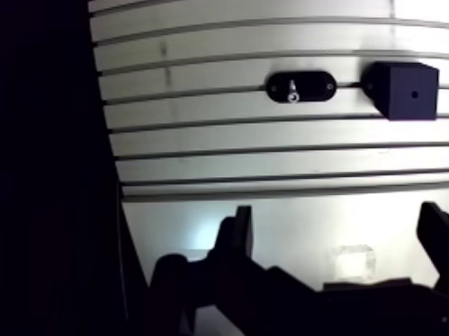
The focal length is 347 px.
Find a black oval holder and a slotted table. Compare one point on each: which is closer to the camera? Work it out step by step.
Black oval holder: pixel (299, 88), depth ≈ 49.0 cm
Slotted table: pixel (256, 162), depth ≈ 55.9 cm
Comparison: 49.0 < 55.9
Closer: black oval holder
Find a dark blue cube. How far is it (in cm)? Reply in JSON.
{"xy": [405, 89], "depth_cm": 43.6}
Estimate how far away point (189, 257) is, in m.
0.626
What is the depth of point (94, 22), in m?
0.458
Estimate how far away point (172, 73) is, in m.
0.498
